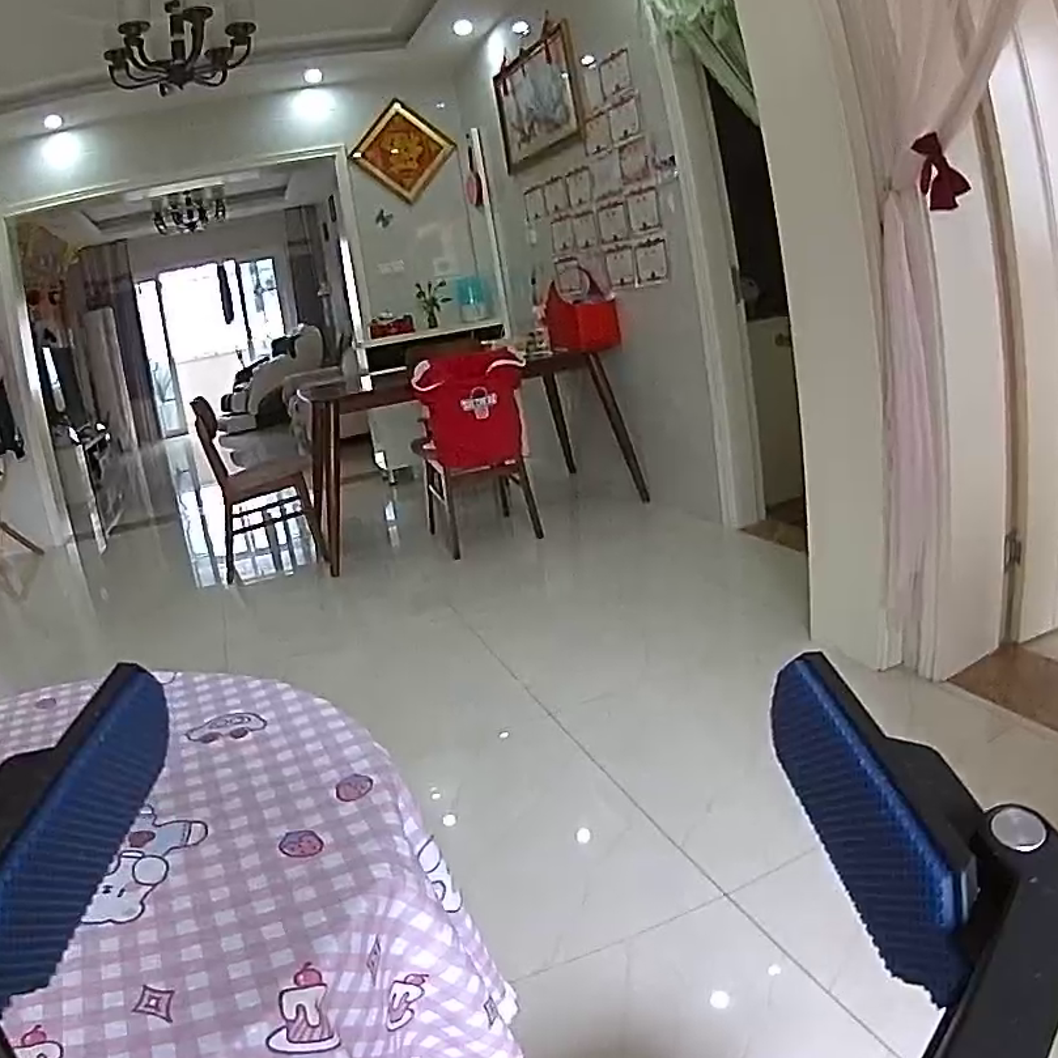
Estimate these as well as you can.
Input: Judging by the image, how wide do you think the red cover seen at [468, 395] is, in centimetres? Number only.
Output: 38.1
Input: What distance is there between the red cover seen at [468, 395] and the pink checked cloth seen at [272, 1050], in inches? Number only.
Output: 117.6
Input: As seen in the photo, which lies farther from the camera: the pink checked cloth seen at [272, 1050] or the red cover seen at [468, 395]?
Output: red cover
